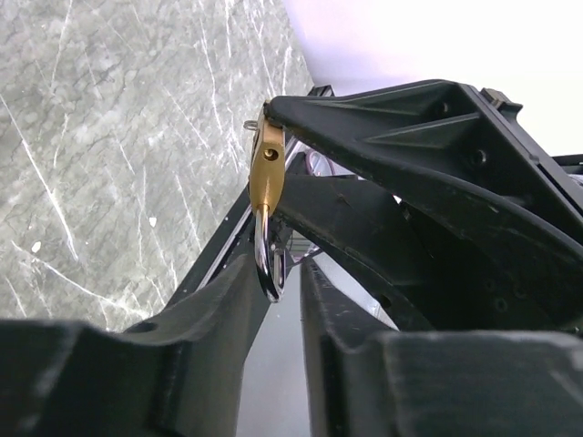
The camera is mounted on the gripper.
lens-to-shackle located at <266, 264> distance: 141 mm.
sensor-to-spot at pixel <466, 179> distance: 131 mm.
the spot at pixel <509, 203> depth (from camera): 105 mm.
